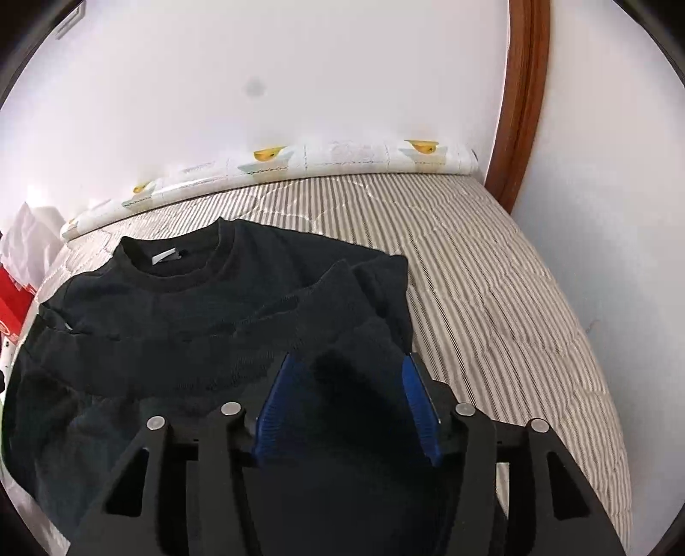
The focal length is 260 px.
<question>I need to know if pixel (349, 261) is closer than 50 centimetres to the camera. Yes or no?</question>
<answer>Yes</answer>
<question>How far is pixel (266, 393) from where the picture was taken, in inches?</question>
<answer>Roughly 3.5 inches from the viewpoint.</answer>
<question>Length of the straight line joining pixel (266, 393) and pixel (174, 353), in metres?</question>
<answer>Estimated: 0.152 metres.</answer>
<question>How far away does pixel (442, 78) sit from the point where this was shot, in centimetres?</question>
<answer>The depth is 30.0 centimetres.</answer>
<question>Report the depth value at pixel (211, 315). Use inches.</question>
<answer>It's about 8.4 inches away.</answer>
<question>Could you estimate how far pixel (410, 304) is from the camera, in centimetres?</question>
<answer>Maybe 23.3 centimetres.</answer>
